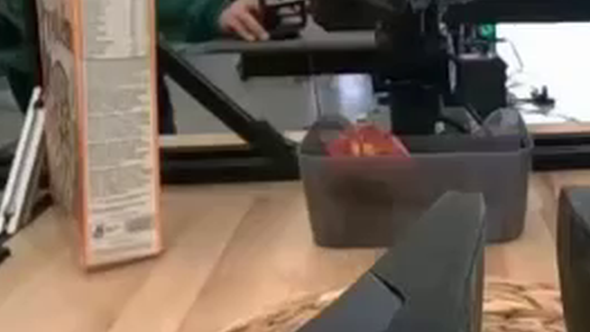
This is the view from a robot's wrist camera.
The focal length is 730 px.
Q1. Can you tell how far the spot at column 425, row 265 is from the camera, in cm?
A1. ~7.7 centimetres

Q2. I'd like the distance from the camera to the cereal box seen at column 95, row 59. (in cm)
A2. ~56.7 centimetres

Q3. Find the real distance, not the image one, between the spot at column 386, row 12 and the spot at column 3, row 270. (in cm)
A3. ~36.2 centimetres

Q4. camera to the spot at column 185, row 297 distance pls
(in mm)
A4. ~568 millimetres

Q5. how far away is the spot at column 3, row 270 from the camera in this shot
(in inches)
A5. ~25.4 inches

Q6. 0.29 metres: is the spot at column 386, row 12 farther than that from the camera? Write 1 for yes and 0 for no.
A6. 1

